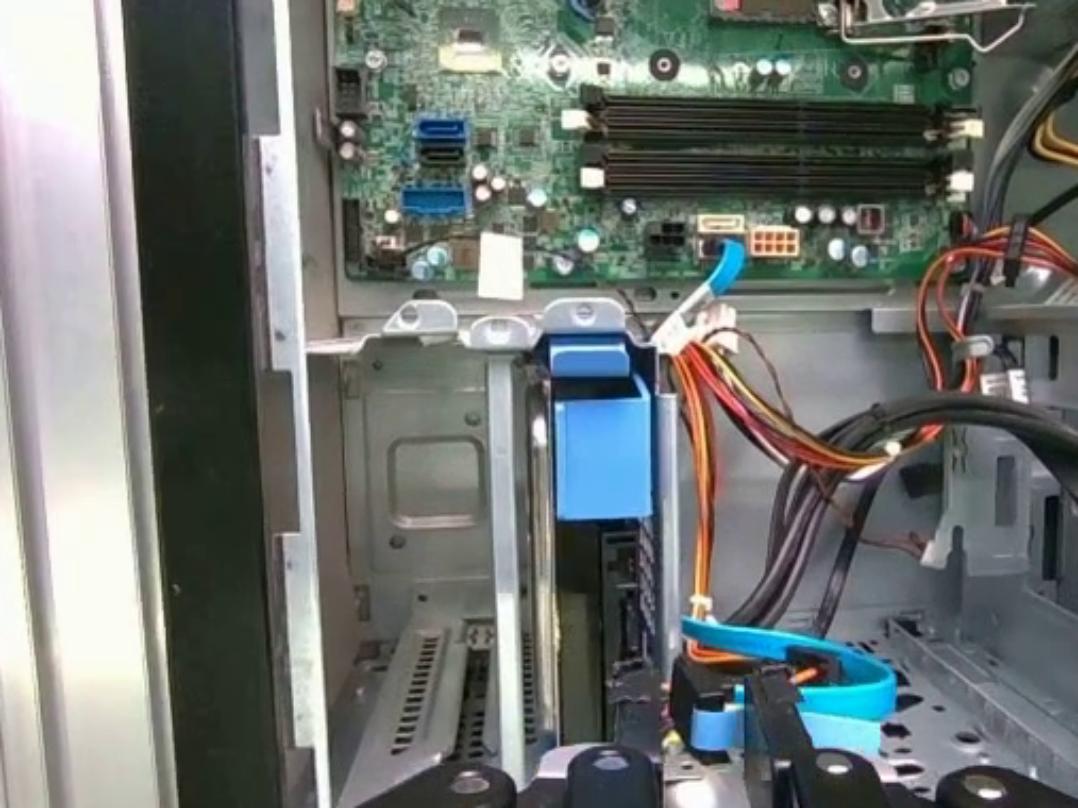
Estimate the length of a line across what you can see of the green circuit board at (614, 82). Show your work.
Physical span ~ 24.3 cm
Opposite edges: (337, 82), (970, 82)
Span in pixels = 970 - 337 = 633 px
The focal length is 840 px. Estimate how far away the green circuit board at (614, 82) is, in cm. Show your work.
Distance = focal length * physical span / span in pixels = 840 * 24.3 / 633 = 32.2 cm
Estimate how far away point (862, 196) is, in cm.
33.0
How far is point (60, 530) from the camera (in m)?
0.316
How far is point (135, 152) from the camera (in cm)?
15.0
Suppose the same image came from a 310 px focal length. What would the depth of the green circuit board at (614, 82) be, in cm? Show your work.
Distance = focal length * physical span / span in pixels = 310 * 24.3 / 633 = 11.9 cm
